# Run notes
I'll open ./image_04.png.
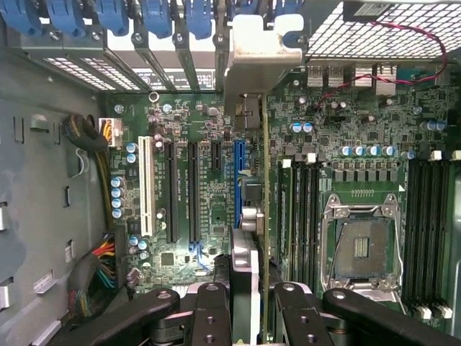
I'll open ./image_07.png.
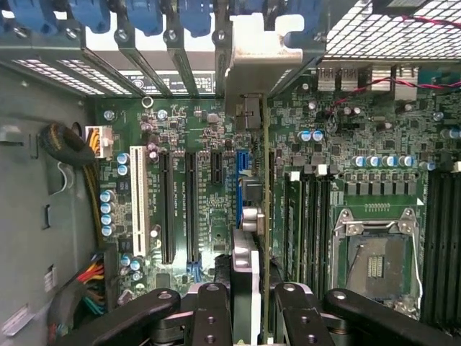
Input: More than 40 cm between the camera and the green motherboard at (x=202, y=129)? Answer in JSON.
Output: {"answer": false}
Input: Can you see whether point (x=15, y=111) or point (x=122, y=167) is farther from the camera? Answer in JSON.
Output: {"answer": "point (x=122, y=167)"}
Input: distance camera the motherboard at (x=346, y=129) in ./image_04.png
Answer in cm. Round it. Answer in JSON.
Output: {"answer_cm": 26}
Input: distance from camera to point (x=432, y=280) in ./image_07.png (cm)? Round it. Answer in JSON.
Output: {"answer_cm": 24}
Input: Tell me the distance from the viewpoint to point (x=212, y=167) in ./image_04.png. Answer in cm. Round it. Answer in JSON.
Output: {"answer_cm": 25}
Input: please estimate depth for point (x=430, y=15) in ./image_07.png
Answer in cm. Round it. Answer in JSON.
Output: {"answer_cm": 12}
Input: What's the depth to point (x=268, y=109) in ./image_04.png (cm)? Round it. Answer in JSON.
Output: {"answer_cm": 25}
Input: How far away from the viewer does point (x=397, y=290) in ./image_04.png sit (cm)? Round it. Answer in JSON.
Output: {"answer_cm": 27}
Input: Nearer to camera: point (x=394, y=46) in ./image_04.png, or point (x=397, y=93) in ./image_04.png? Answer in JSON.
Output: {"answer": "point (x=394, y=46) in ./image_04.png"}
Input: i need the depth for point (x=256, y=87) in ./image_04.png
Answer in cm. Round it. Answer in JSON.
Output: {"answer_cm": 12}
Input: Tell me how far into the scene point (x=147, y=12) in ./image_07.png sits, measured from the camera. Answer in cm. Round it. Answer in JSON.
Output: {"answer_cm": 10}
